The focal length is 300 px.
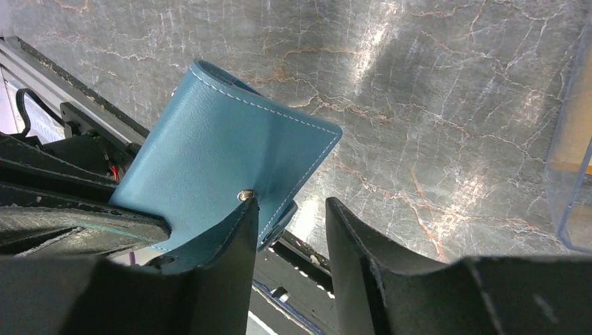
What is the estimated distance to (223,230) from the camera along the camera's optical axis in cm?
9.9

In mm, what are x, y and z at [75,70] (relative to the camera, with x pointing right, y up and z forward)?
(-294, 133, 401)

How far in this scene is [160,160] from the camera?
4.82 inches

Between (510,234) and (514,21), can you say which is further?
(510,234)

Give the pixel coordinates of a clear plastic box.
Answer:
(572, 139)

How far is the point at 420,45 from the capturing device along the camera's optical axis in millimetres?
178

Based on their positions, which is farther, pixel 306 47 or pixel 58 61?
pixel 58 61

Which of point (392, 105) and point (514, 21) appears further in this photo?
point (392, 105)

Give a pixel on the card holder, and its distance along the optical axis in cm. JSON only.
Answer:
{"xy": [224, 146], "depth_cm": 12.2}

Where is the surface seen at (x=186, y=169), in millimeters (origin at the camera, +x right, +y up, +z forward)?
(-46, 0, 127)

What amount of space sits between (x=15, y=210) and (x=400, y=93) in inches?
7.97

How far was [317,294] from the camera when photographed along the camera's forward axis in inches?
11.89

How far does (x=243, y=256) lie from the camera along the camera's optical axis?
101 mm

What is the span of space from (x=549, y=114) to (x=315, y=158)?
12.9 cm

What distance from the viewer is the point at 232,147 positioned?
0.123m

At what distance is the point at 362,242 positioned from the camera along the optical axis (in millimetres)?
87

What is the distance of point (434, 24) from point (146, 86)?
291 millimetres

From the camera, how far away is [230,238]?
0.092 metres

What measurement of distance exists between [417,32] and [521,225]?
13.3 centimetres
